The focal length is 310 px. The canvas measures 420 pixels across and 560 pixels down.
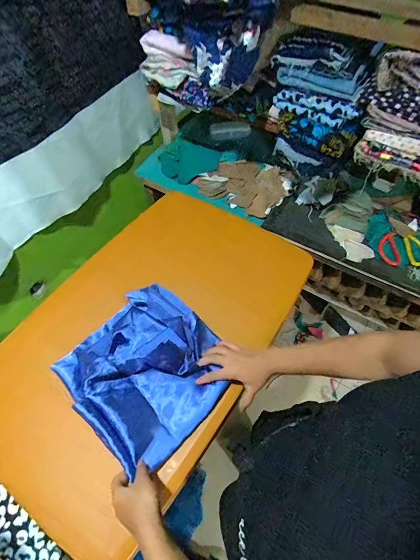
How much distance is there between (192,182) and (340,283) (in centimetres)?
61.8

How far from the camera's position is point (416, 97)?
630 millimetres

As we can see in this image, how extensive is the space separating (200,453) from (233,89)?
77.8cm

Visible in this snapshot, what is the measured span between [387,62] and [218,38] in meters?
0.357

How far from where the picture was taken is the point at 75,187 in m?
1.010

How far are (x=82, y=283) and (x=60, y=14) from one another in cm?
65.5

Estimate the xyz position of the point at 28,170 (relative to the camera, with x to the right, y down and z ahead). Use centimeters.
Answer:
(-52.2, -31.4, 87.7)

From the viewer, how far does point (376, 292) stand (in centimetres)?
99.2

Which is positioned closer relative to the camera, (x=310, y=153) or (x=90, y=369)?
(x=90, y=369)

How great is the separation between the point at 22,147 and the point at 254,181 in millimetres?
684

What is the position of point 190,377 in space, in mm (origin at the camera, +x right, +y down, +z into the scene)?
(-38, 191, 600)

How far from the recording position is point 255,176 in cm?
102.7

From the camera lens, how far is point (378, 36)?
69.5cm

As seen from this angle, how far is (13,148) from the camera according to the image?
2.447 ft

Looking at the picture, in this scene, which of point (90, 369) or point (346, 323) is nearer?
point (90, 369)

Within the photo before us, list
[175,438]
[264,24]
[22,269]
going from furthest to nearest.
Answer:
[22,269]
[264,24]
[175,438]

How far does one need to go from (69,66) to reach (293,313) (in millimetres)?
1248

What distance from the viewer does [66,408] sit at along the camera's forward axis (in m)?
0.707

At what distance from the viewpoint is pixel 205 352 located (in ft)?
2.020

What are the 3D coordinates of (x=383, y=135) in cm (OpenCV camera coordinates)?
(38.4, -32.1, 67.7)

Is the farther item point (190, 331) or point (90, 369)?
point (190, 331)

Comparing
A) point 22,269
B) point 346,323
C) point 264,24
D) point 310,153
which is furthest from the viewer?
point 346,323

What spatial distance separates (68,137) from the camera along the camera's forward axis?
93.3 centimetres
